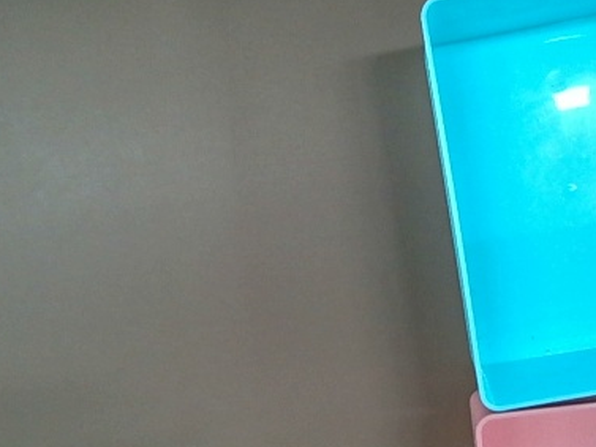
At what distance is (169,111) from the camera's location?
597mm

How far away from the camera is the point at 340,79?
22.66 inches

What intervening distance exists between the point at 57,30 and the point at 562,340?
55.8cm

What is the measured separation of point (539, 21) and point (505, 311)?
26.2cm

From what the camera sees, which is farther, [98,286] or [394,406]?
[98,286]

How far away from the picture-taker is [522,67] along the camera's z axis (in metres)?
0.55

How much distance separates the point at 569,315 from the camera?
1.803ft

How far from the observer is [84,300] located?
611 millimetres

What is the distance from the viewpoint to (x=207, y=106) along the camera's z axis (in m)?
0.59

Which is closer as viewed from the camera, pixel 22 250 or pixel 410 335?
pixel 410 335

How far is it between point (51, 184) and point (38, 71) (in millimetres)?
106

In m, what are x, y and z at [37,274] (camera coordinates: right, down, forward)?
(-0.256, 0.051, 0.617)

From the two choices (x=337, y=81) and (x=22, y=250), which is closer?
(x=337, y=81)

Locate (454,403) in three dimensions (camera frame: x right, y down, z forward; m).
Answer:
(0.150, 0.172, 0.563)

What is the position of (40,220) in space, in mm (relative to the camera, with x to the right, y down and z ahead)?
(-250, -2, 616)

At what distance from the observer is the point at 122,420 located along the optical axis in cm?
60.7

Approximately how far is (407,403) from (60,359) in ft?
1.13

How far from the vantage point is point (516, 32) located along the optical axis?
554 mm

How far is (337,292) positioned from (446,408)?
15.3cm

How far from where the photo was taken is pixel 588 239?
0.55m

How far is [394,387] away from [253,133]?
0.28m
